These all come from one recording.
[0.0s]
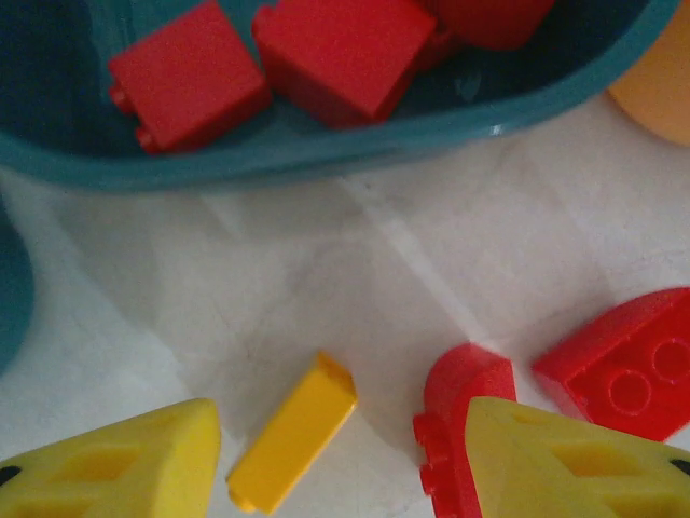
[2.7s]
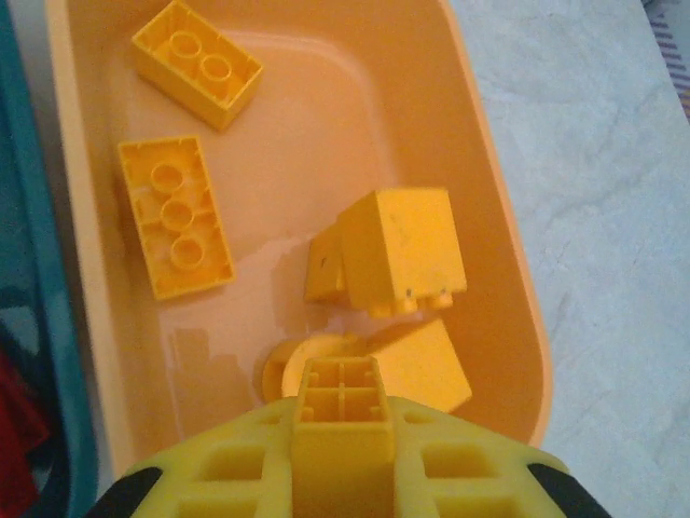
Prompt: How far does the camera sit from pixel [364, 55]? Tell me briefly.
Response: I'd estimate 23.4 centimetres.

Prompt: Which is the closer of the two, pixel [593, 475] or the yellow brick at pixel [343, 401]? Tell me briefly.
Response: Going with the yellow brick at pixel [343, 401].

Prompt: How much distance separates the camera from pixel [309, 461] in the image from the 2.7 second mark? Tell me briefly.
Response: The camera is 6.2 centimetres from pixel [309, 461] in the image from the 2.7 second mark.

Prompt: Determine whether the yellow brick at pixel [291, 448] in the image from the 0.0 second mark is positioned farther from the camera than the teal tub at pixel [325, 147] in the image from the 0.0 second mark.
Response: Yes

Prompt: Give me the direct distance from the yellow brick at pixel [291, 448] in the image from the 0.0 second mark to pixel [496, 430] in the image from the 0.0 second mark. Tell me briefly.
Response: The distance is about 5.5 centimetres.

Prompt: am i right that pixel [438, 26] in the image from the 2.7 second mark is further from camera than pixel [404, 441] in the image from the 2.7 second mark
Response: Yes

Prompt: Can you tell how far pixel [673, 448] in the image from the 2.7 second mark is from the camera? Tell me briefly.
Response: The depth is 29.4 centimetres.

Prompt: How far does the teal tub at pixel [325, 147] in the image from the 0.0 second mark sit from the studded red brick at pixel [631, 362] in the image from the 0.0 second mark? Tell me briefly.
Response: roughly 10.9 centimetres

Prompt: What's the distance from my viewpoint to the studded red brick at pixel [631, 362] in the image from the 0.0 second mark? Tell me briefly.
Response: Looks like 12.0 centimetres.

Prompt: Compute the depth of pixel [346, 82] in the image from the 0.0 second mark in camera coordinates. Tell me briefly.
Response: It's about 11.0 centimetres away.

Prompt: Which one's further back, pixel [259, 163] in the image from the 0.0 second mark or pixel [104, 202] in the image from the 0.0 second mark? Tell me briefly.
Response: Probably pixel [104, 202] in the image from the 0.0 second mark.

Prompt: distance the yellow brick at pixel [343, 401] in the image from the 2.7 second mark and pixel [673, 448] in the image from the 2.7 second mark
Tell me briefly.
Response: Best guess: 33.8 centimetres.

